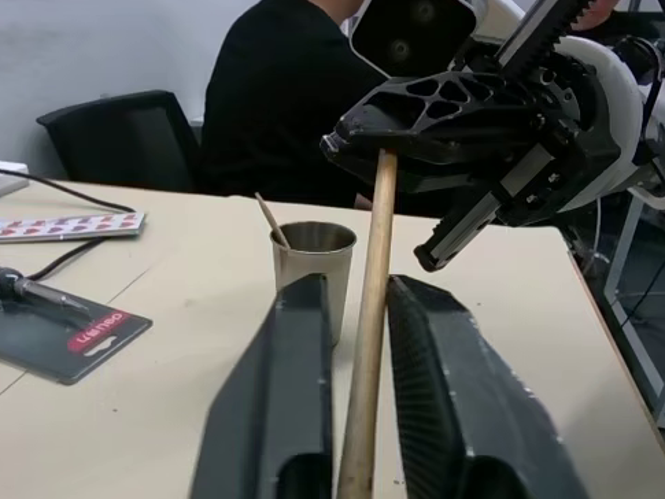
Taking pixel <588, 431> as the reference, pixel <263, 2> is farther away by 57 cm.
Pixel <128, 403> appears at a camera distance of 34 cm.
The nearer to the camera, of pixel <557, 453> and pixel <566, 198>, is pixel <557, 453>.
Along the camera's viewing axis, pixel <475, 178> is 19 cm out.
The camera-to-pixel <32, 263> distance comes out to 52 cm.
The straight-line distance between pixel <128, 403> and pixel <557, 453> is 32 cm.
